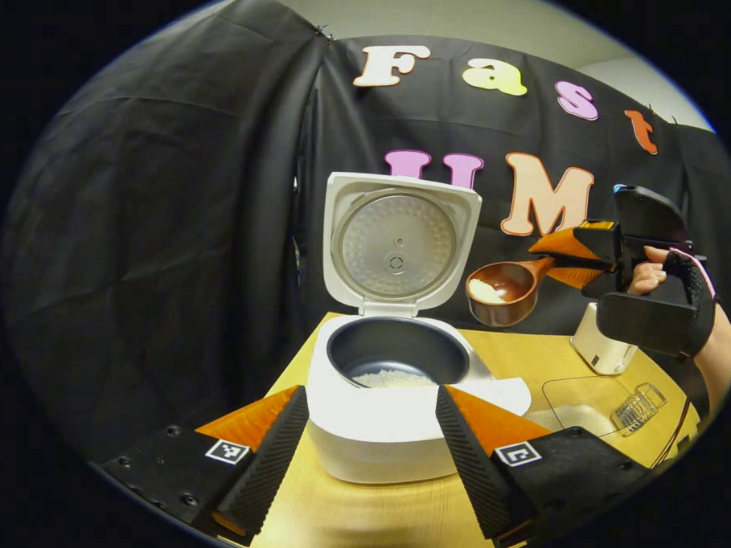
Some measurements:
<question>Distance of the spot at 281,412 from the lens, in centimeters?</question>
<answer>About 10.3 cm</answer>
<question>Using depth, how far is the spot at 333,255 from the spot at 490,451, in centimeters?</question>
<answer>About 34.7 cm</answer>
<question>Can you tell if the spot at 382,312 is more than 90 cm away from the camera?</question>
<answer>No</answer>
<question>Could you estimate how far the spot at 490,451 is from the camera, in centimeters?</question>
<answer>About 6.4 cm</answer>
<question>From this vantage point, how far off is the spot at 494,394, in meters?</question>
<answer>About 0.186 m</answer>
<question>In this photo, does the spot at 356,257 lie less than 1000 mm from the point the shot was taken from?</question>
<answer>Yes</answer>
